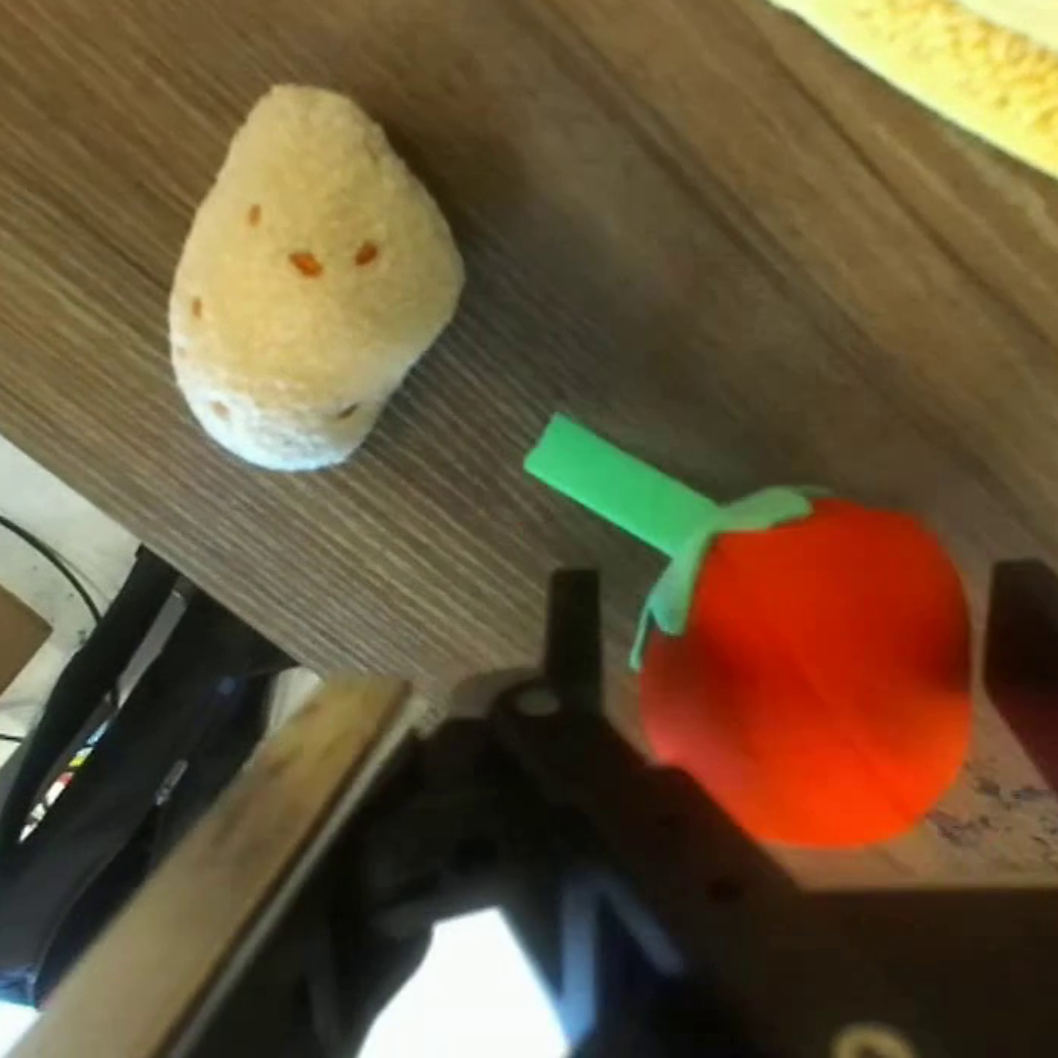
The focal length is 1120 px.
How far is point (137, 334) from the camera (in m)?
0.214
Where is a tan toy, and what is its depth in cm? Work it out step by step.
Position in the image: (319, 278)
Endpoints: (199, 209), (413, 364)
Size in pixels = √((413 − 199)² + (364 − 209)²) = 264 px
Real size ≈ 3.9 cm
Depth = focal length × real size ÷ size in pixels = 1120 × 3.9 ÷ 264 = 16.5 cm
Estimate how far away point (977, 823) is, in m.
0.237
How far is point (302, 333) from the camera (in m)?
0.168
